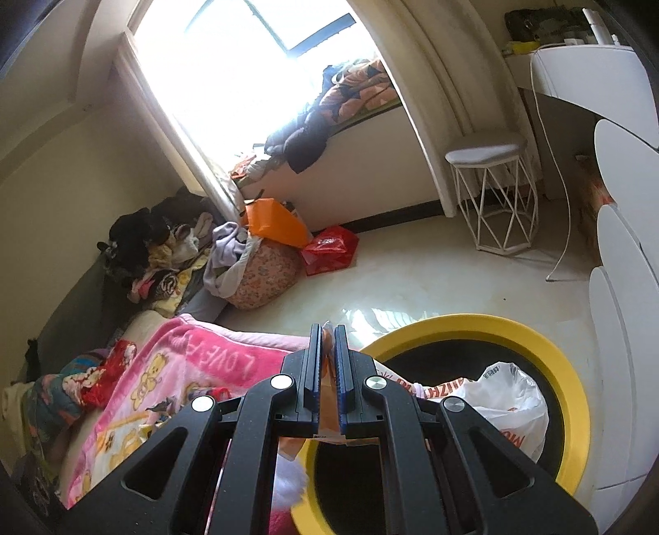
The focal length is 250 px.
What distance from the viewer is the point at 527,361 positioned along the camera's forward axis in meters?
0.167

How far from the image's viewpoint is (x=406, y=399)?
0.224 feet

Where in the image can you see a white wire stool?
(492,193)

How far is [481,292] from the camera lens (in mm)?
823

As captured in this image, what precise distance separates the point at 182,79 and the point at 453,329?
2577 mm

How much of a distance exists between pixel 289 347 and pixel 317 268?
1.187 m

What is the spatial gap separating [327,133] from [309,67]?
1.004 m

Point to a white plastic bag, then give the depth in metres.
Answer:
[508,392], 0.094 metres

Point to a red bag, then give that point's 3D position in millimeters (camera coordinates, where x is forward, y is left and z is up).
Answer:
(329, 249), at (1486, -10, 125)

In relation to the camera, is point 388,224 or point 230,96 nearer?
point 388,224

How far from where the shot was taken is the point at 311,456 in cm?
19.9

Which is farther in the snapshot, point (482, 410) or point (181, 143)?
point (181, 143)

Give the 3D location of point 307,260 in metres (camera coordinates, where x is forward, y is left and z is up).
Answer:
(1.566, 0.125, 0.063)

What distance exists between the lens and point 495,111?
74.2 centimetres

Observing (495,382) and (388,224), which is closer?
(495,382)

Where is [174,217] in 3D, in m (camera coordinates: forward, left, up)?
(1.626, 1.163, 0.397)

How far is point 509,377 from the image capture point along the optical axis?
0.100 meters

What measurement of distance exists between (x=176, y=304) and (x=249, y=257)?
0.671 m

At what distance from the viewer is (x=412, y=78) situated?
0.738 m

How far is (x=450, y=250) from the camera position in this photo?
1086 mm

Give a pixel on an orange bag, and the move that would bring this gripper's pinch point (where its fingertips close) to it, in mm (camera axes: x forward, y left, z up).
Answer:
(273, 224), offset (1370, 332, 316)

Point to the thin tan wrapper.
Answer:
(328, 382)
